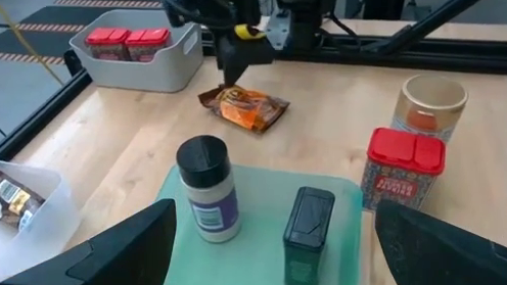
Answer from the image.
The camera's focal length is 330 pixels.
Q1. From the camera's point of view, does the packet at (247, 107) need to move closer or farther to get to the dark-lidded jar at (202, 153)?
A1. closer

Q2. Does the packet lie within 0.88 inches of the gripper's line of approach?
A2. no

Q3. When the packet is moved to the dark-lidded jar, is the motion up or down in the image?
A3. down

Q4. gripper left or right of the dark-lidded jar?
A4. right

